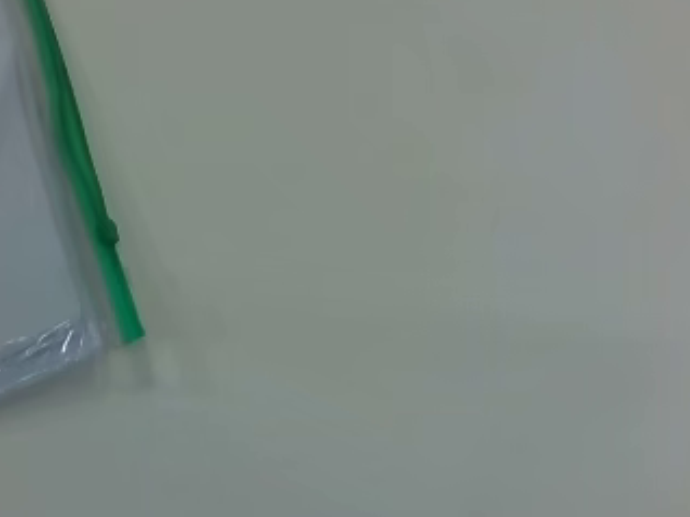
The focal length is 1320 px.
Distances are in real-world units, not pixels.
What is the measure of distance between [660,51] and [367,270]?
0.17m

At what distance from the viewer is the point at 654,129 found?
0.58 m

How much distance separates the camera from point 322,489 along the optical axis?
0.50 meters

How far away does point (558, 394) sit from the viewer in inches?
20.41

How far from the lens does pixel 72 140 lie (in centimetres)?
58.2

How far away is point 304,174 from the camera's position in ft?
1.89

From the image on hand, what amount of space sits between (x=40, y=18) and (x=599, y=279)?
283 millimetres

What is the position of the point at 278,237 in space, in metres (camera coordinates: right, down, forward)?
(-0.028, -0.009, 0.559)

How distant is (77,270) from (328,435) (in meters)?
0.13

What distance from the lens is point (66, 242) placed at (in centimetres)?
56.4

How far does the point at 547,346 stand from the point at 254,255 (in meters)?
0.13

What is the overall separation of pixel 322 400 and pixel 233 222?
0.303 ft

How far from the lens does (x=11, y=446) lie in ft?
1.70

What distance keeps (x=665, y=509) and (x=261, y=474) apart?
0.15 m

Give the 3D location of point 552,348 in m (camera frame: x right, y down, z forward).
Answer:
(0.081, 0.036, 0.528)

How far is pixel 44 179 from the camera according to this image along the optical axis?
22.87 inches

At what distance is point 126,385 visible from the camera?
0.53m

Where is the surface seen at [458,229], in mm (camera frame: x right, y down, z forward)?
(47, -12, 559)
